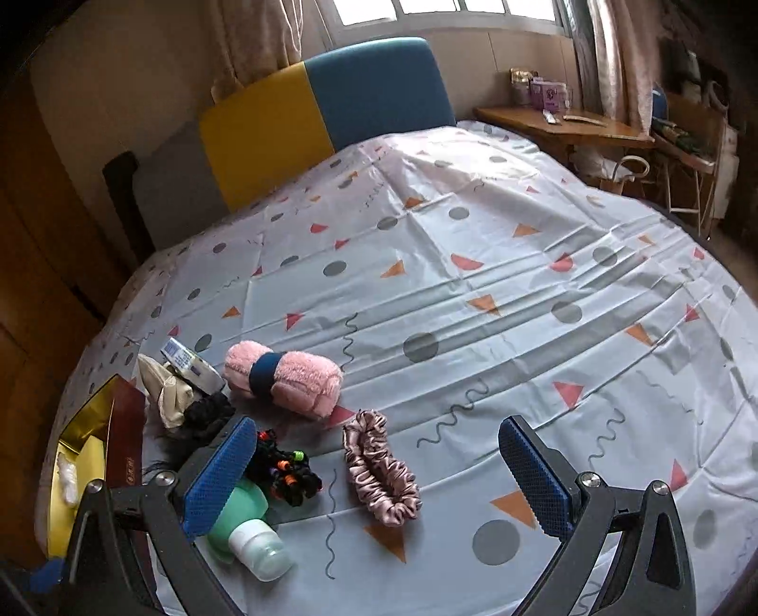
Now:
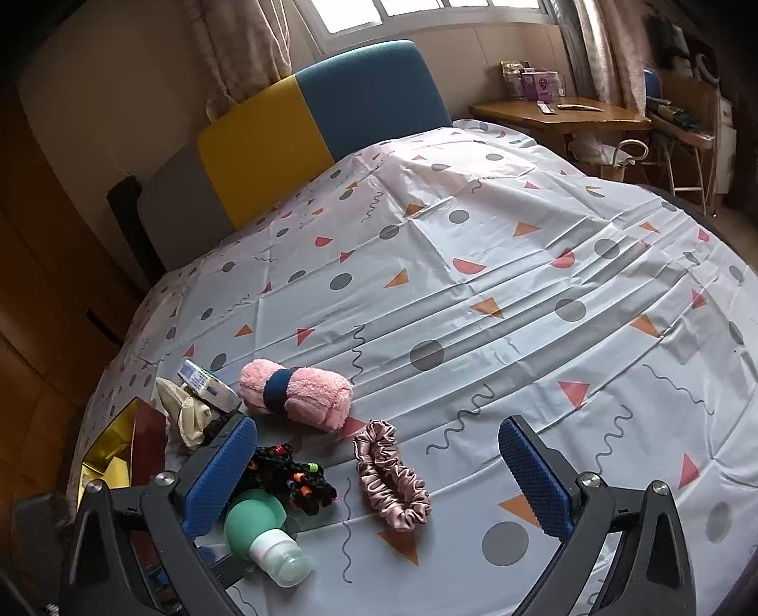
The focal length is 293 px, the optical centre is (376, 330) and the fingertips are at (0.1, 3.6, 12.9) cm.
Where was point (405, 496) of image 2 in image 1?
[395, 489]
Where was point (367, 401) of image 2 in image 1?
[356, 390]
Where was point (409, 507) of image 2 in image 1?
[399, 501]
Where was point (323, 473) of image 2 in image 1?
[308, 462]
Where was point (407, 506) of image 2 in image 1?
[397, 500]
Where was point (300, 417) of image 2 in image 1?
[286, 403]
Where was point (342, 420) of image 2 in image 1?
[330, 407]
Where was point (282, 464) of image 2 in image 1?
[265, 450]
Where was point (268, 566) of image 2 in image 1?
[248, 558]
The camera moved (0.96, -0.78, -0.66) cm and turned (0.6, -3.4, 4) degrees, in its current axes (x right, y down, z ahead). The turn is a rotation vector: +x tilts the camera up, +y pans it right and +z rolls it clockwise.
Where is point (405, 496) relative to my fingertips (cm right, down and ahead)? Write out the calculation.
Same point in image 1: (395, 489)
Lens distortion: large, but it has little effect on this depth
Corrected for the turn = (395, 489) rotated by (-0.6, 3.4, -4) degrees = (424, 492)
Disparity in x = 424 - 405 = 19 px
Pixels from centre = 424 - 376 = 48 px
Depth = (focal length * move right - pixels from centre * move ahead) / disparity = (293 * 0.96 - 48 * (-0.66)) / 19 = (281.28 - (-31.68)) / 19 = 312.96 / 19 = 16.5 cm
Right of the camera ~ 1.8 cm
Down from the camera ~ 10.6 cm
Offset = (right, down, depth) - fingertips = (1.8, 10.6, 16.5) - (0.1, 3.6, 12.9) = (1.7, 7.0, 3.6) cm
Would the fingertips close on that exact spot? no
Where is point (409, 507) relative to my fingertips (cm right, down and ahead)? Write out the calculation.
Same point in image 1: (399, 501)
Lens distortion: large, but it has little effect on this depth
Corrected for the turn = (399, 501) rotated by (-0.6, 3.4, -4) degrees = (429, 504)
Disparity in x = 429 - 409 = 20 px
Pixels from centre = 429 - 376 = 53 px
Depth = (focal length * move right - pixels from centre * move ahead) / disparity = (293 * 0.96 - 53 * (-0.66)) / 20 = (281.28 - (-34.98)) / 20 = 316.26 / 20 = 15.8 cm
Right of the camera ~ 2.0 cm
Down from the camera ~ 11.0 cm
Offset = (right, down, depth) - fingertips = (2.0, 11.0, 15.8) - (0.1, 3.6, 12.9) = (1.9, 7.4, 2.9) cm
Would the fingertips close on that exact spot? no
